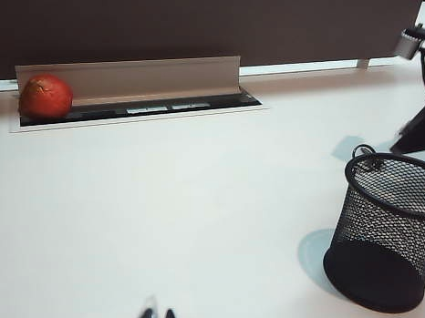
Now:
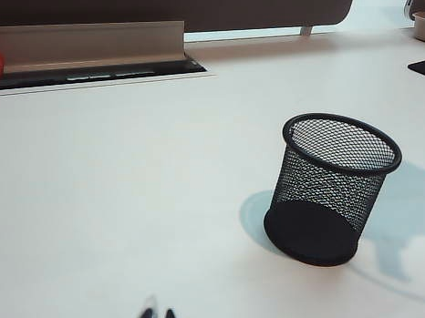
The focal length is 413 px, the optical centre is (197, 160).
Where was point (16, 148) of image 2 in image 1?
[82, 179]
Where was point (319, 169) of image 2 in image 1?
[385, 212]
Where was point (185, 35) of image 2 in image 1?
[241, 69]
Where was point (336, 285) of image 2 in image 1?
out of view
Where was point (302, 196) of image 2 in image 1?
[365, 238]
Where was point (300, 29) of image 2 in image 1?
[357, 62]
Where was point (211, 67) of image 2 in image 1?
[265, 101]
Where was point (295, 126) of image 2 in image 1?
[357, 165]
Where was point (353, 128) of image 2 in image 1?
[419, 168]
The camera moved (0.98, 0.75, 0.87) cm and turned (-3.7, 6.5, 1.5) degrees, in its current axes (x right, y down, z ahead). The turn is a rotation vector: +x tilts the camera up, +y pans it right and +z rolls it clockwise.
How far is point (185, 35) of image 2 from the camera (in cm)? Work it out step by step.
Match in image 1: (241, 69)
Lens distortion: small
With the camera's turn undone = (241, 69) rotated by (3.7, -6.5, -1.5) degrees = (192, 41)
Parallax in x = 192 - 185 = 7 px, too small to triangulate
Estimated depth ≈ 78.2 cm
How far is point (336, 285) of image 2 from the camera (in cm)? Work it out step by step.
Match in image 1: out of view, so can't triangulate
Estimated depth ≈ 32.2 cm
